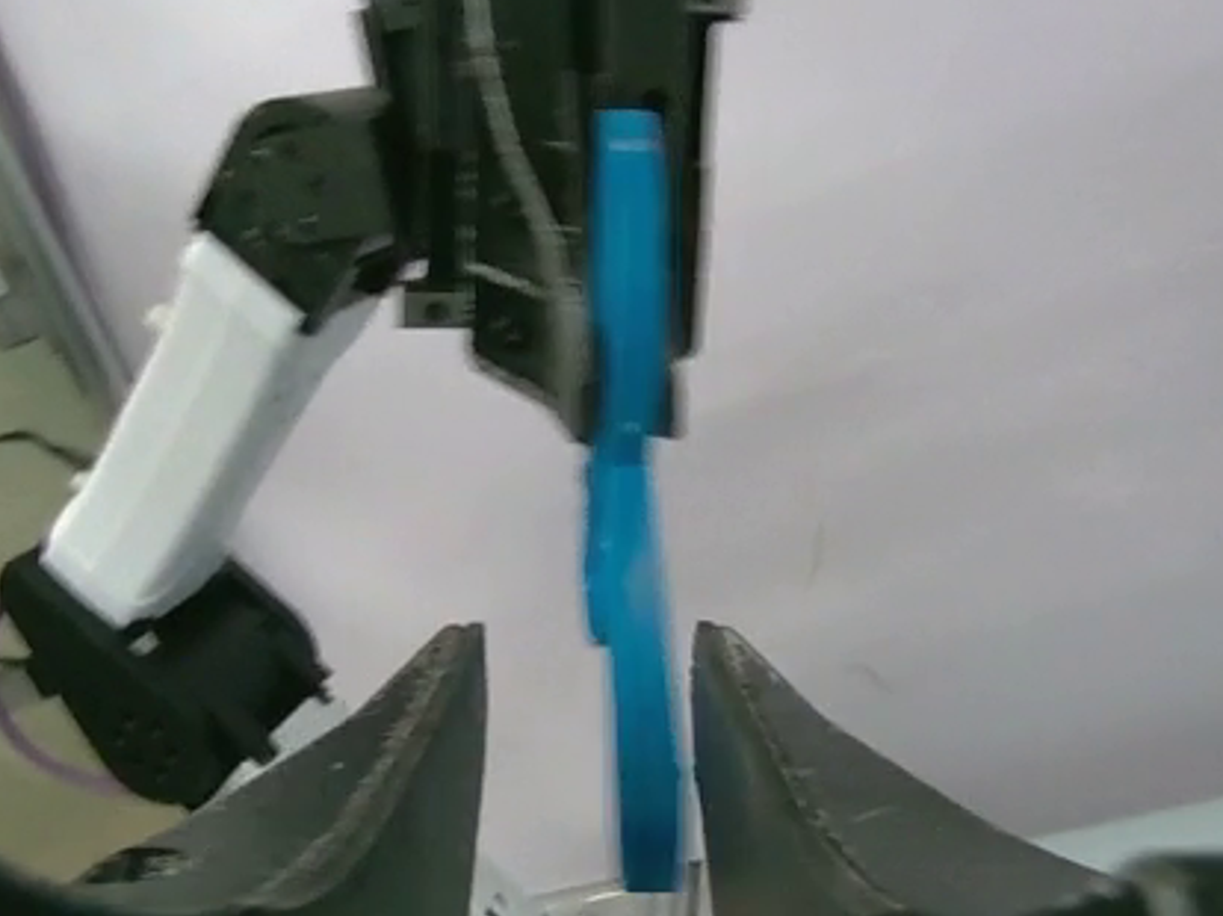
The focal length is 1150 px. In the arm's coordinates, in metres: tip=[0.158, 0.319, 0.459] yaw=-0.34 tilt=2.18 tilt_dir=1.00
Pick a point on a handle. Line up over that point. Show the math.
Handle: pixel (630, 689)
Going straight down, the gripper lands at: (623, 769)
Gap right in the image ≈ 0.004 m
Gap up in the image ≈ 0.010 m
Image right, in the arm's axes = (cos(yaw), sin(yaw)) = (cos(-0.34), sin(-0.34)) = (0.943, -0.333)
Image up, in the arm's axes = (-sin(yaw), cos(yaw)) = (0.333, 0.943)
Move = gap right × image right + gap up × image up = 0.004 × (0.943, -0.333) + 0.010 × (0.333, 0.943) = (0.007, 0.008) m
Target = tip + move = (0.158, 0.319) + (0.007, 0.008) = (0.165, 0.327) m
Distance to move = √(0.007² + 0.008²) = 0.011 m
Lined up before the move (within 0.02 m)? 0.011 < 0.02, so yes
